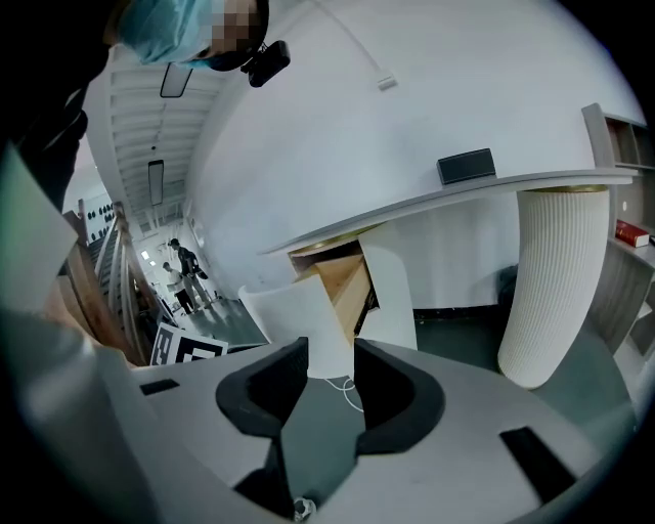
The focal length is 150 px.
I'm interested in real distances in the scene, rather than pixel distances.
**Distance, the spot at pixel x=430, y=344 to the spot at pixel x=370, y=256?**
70.5 cm

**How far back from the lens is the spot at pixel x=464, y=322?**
68.9 cm

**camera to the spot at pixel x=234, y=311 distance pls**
232.0 cm

